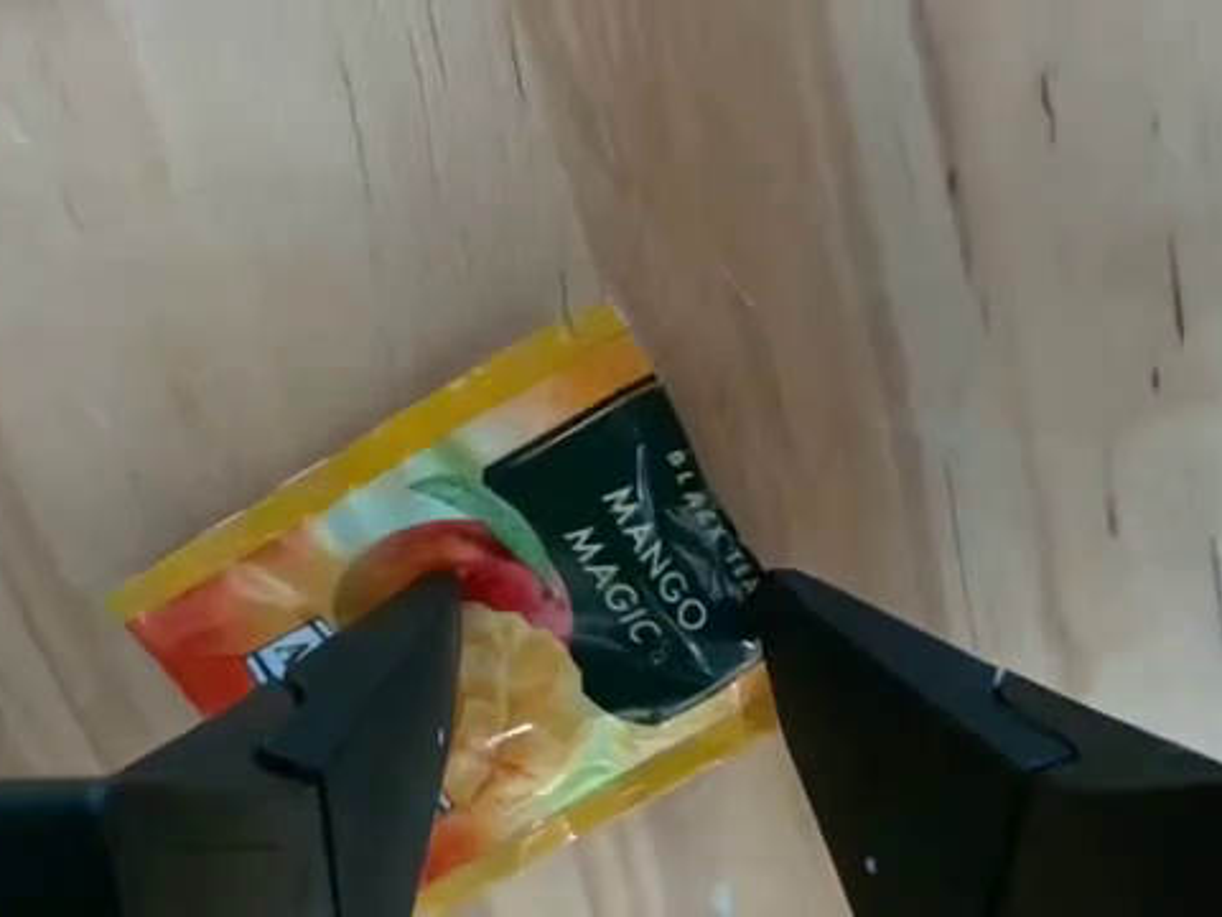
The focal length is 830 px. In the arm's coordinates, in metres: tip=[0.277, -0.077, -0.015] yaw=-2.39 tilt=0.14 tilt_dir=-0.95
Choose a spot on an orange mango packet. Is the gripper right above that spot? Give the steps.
Orange mango packet: at (584, 599)
Going straight down, the gripper lands at: (631, 601)
Gap right in the picture: about -0.007 m
Gap up in the picture: about 0.003 m
Picture right, in the arm's axes = (cos(yaw), sin(yaw)) = (cos(-2.39), sin(-2.39)) = (-0.731, -0.683)
Picture up, in the arm's axes = (-sin(yaw), cos(yaw)) = (0.683, -0.731)
Move = gap right * picture right + gap up * picture up = -0.007 * (-0.731, -0.683) + 0.003 * (0.683, -0.731) = (0.007, 0.003) m
Goal = tip + move = (0.277, -0.077) + (0.007, 0.003) = (0.284, -0.074) m
Distance to move = sqrt(0.007^2 + 0.003^2) = 0.008 m
Lined up (within 0.02 m)? 0.008 < 0.02, so yes
